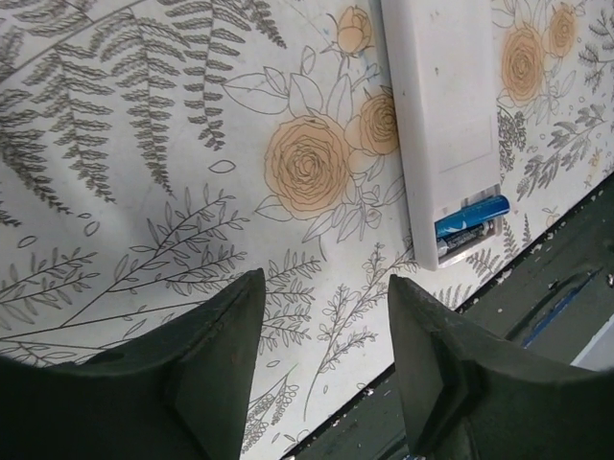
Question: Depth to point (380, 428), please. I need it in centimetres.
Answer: Around 21.5 cm.

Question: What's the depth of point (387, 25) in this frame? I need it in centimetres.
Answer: Around 16.3 cm.

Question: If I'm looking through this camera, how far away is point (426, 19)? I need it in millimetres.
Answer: Around 159 mm.

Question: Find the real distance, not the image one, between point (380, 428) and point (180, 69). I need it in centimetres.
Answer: Around 19.3 cm.

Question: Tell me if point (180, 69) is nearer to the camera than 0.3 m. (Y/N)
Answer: Y.

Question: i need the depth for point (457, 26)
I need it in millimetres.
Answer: Around 167 mm.

